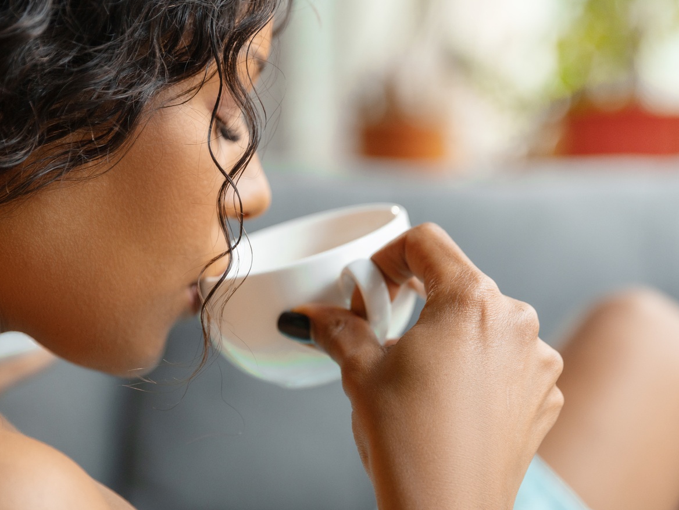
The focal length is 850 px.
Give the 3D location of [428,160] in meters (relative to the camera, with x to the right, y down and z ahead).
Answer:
(0.22, -0.23, 2.10)

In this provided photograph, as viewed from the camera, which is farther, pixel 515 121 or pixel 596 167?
pixel 515 121

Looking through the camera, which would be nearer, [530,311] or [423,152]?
[530,311]

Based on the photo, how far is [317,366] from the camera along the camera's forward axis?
684mm

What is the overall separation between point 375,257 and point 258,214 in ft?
0.32

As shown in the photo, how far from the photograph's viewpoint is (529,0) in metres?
2.46

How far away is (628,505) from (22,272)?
70 centimetres

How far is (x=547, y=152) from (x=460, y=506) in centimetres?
179

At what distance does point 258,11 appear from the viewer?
529 millimetres

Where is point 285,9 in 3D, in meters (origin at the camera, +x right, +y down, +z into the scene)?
(-0.05, -0.21, 0.74)

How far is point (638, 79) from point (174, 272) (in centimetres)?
162

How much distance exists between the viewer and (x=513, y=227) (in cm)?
129

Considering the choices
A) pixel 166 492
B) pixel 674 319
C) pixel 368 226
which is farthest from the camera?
pixel 166 492

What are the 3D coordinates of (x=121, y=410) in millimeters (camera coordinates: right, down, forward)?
(-324, 230, 1326)

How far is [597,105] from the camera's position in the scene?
74.4 inches

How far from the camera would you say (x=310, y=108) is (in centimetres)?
262

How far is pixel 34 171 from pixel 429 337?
25 centimetres

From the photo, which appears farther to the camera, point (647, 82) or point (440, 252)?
point (647, 82)

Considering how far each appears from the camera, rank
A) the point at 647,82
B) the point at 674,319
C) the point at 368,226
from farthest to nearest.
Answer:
1. the point at 647,82
2. the point at 674,319
3. the point at 368,226

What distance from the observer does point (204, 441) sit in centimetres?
127

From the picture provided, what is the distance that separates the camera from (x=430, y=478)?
1.64 feet

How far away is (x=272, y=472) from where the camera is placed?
1.26 m

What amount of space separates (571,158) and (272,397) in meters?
1.05
